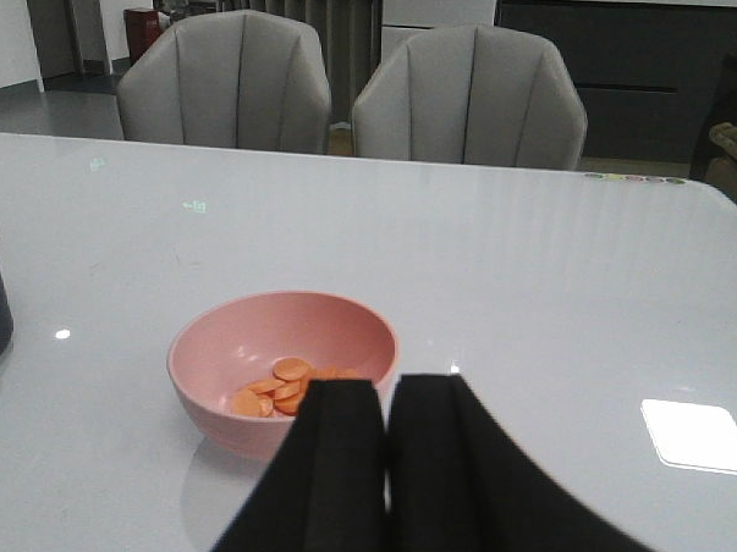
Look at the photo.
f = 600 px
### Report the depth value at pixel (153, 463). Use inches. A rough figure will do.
It's about 14 in away.

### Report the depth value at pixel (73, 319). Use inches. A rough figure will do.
It's about 19 in away.

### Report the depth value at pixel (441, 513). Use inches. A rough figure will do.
It's about 3 in away.

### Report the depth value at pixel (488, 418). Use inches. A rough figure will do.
It's about 4 in away.

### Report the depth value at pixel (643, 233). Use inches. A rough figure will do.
It's about 27 in away.

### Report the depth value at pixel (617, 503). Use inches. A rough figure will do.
It's about 13 in away.

